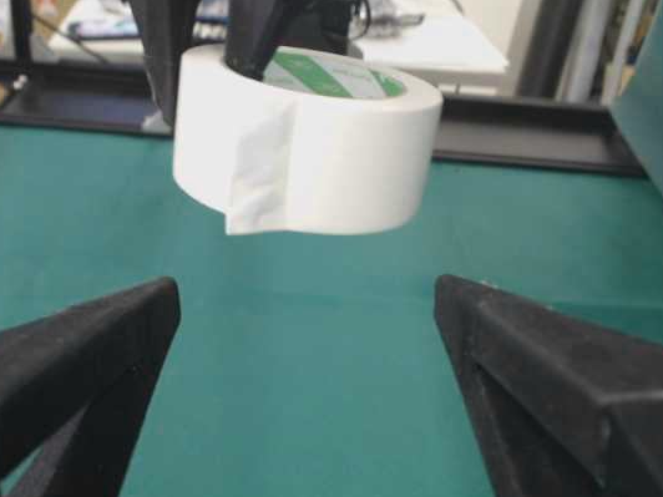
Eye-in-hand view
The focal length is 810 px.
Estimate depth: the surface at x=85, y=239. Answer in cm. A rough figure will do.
Looking through the camera, the surface at x=85, y=239 is about 63 centimetres away.

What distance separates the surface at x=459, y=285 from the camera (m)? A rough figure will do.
The surface at x=459, y=285 sits 0.14 metres from the camera.

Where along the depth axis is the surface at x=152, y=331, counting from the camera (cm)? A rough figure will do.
From the viewpoint of this photo, the surface at x=152, y=331 is 14 centimetres away.

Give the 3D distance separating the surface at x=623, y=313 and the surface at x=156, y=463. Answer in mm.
A string stretched from the surface at x=623, y=313 to the surface at x=156, y=463 would measure 376 millimetres.

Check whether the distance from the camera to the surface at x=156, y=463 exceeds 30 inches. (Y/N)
N

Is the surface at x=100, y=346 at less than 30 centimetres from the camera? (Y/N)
Y

